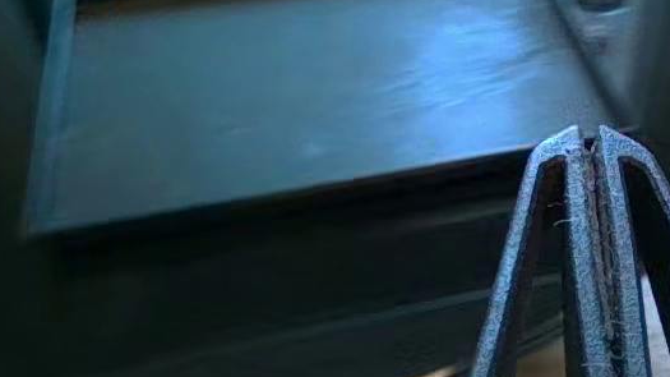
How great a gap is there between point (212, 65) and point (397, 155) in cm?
14.7

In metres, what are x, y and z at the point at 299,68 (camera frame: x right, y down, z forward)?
(-0.021, -0.076, 0.556)

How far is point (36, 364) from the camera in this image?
0.41m

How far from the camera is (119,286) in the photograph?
1.456 ft

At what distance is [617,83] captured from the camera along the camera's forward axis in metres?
0.54

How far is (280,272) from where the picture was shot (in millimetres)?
440

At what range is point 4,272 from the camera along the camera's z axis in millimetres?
457

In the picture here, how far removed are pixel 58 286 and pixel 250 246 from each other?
92 mm

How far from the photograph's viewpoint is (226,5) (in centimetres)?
61.4

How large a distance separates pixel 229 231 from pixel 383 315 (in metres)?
0.10

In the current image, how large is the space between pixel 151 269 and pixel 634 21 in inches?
14.90

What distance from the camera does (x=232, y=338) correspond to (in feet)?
1.35

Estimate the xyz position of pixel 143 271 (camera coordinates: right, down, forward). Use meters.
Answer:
(-0.093, 0.043, 0.449)

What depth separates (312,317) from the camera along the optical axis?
417mm

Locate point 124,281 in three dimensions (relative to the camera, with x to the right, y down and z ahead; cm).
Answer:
(-10.1, 4.7, 44.6)

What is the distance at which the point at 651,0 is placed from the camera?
2.004 feet

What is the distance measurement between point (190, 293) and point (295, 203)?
0.233ft

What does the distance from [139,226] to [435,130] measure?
0.17m
